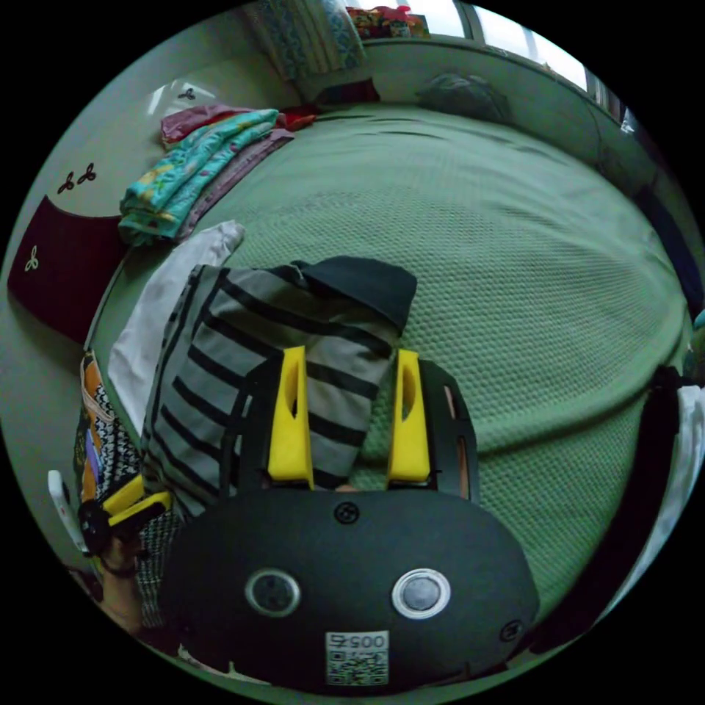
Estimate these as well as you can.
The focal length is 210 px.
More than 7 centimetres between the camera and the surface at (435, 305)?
yes
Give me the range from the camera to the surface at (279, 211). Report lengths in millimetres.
about 265 millimetres
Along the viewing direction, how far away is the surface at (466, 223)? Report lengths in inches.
about 7.6 inches
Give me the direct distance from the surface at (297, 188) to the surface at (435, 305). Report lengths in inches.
about 12.8 inches
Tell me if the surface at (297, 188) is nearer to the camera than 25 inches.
yes
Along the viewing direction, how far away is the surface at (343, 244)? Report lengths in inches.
about 8.2 inches
